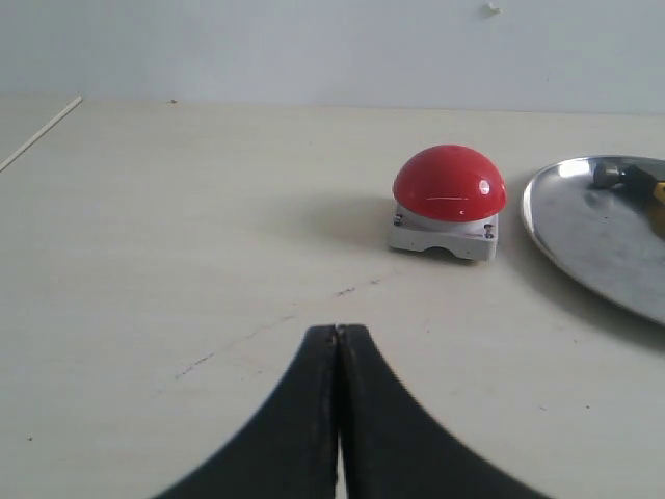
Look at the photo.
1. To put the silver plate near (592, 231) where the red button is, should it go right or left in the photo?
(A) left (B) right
A
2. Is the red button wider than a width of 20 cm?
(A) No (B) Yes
A
